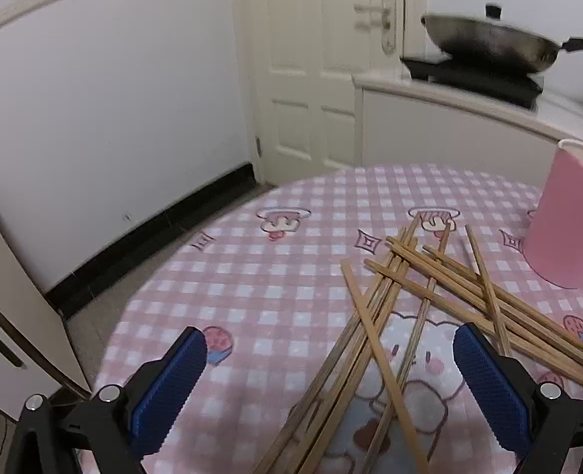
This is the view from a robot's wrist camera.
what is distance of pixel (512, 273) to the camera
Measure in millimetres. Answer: 211 millimetres.
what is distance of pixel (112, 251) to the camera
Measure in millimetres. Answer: 1338 millimetres.
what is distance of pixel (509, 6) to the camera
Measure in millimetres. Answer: 523 millimetres.
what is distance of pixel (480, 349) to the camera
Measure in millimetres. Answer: 82 millimetres.
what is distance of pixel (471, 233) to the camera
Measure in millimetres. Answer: 233 millimetres.
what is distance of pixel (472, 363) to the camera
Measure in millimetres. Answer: 86 millimetres.
